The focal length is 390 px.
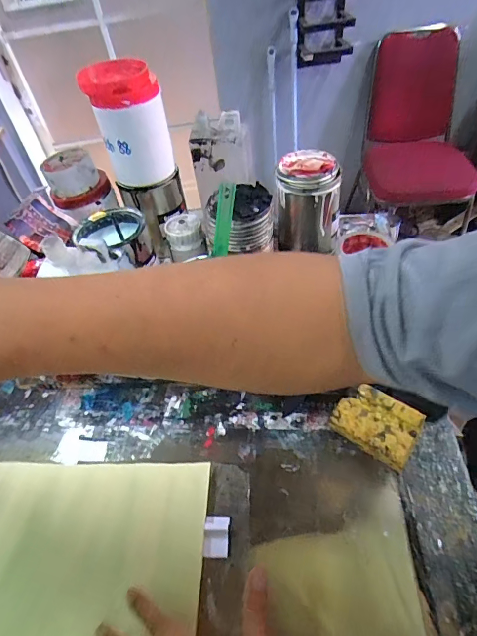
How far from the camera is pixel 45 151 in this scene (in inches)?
78.96

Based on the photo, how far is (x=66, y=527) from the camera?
1.494 feet

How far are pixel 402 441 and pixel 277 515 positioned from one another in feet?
0.576

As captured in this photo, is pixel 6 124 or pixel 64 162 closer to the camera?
pixel 64 162

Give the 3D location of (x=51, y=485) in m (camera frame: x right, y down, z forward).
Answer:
(-0.231, 0.207, 0.489)

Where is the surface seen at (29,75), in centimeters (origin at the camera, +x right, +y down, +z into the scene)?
(-92.8, -107.8, 175.7)

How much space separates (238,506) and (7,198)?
190.3cm

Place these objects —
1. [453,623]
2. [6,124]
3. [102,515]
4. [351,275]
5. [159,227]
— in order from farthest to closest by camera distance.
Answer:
[6,124]
[159,227]
[102,515]
[453,623]
[351,275]

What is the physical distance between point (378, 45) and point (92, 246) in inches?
65.37

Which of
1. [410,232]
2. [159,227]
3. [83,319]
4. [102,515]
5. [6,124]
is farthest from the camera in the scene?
[410,232]

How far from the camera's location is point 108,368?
0.680 feet

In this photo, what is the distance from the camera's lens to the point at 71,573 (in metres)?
0.424

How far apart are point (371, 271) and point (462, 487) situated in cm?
33.7

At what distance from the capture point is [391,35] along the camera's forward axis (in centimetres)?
146.4

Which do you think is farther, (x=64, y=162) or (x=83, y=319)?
(x=64, y=162)

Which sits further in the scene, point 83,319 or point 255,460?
point 255,460

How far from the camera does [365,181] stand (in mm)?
1882

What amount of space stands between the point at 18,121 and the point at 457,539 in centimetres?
219.0

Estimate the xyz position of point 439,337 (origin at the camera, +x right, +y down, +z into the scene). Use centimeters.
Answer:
(11.3, 1.1, 22.2)

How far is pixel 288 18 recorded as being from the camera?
4.757 ft

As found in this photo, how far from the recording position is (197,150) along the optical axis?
2.131ft

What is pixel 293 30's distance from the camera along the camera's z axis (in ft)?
4.834

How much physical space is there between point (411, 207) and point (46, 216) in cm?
175.0
